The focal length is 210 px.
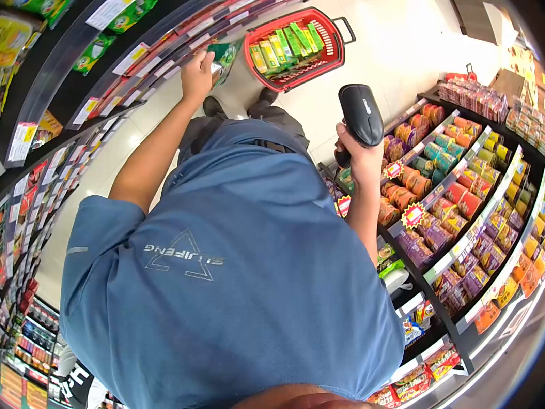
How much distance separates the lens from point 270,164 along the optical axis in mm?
300

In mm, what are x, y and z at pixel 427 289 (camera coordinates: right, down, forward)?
(624, 333, 606)

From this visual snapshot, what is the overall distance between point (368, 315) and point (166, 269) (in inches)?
7.91

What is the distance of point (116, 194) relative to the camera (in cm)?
28.1

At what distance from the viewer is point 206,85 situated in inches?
14.50

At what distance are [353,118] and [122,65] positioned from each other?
0.515 m

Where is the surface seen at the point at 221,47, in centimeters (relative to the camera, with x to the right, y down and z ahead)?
(-9.9, -33.6, 34.4)

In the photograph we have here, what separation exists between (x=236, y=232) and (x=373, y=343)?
0.627ft

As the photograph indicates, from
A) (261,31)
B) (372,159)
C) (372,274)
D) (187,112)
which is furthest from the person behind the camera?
(261,31)

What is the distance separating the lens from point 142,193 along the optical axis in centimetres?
29.6

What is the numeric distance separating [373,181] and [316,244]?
180mm

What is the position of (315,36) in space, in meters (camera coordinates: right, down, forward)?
(0.234, -0.794, 0.748)

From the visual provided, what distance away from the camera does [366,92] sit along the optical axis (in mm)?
272

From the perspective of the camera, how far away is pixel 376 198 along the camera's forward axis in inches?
13.58

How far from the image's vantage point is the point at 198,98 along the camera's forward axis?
36.8cm

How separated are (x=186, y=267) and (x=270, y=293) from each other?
7.4cm

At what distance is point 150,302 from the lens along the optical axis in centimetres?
12.6

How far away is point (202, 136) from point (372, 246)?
39.9cm

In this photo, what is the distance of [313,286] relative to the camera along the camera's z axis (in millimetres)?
184

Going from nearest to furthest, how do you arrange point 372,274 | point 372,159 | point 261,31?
1. point 372,274
2. point 372,159
3. point 261,31

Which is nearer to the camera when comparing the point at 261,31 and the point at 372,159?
the point at 372,159
